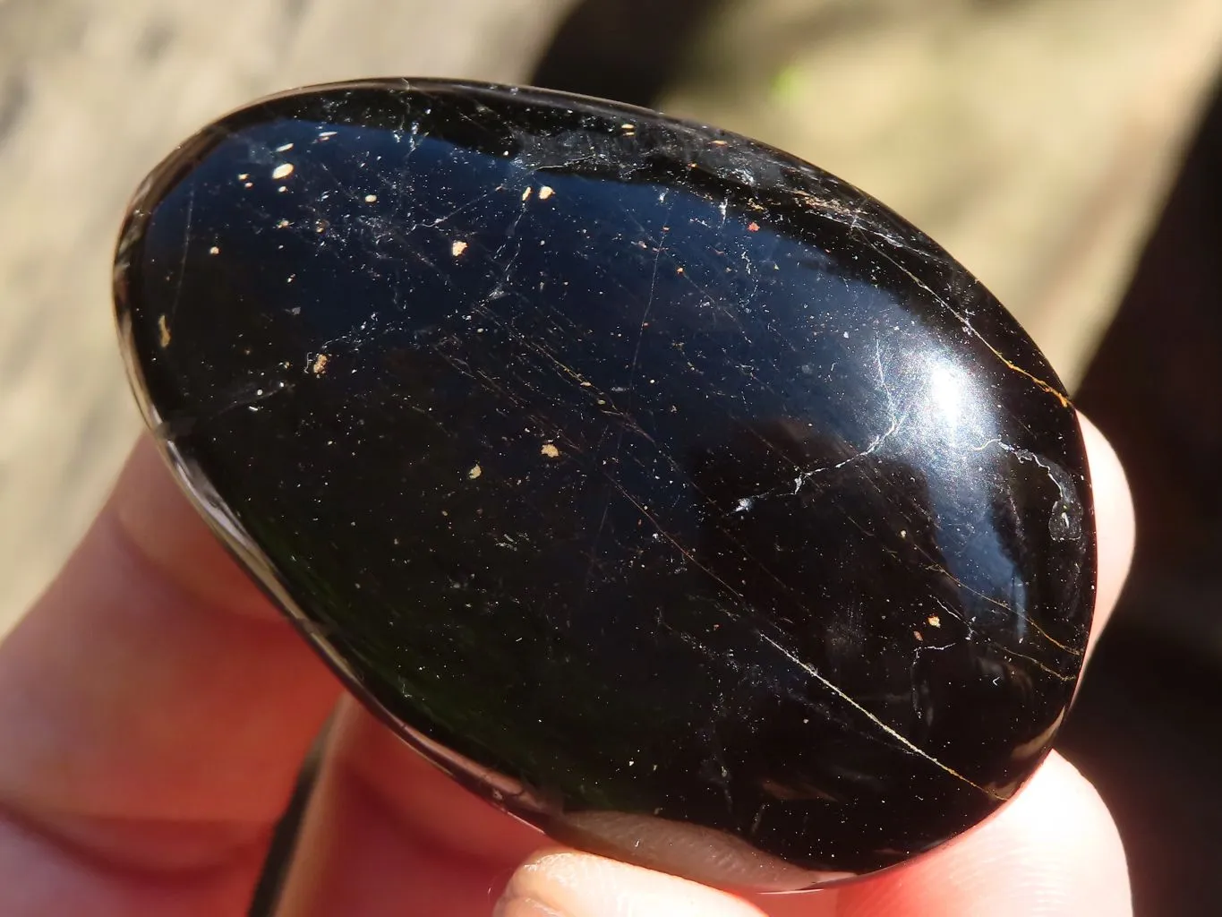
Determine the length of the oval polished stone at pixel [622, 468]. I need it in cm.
roughly 6.1 cm
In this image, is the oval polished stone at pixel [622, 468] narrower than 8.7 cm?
yes
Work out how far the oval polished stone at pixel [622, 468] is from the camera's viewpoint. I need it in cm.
roughly 9.4 cm
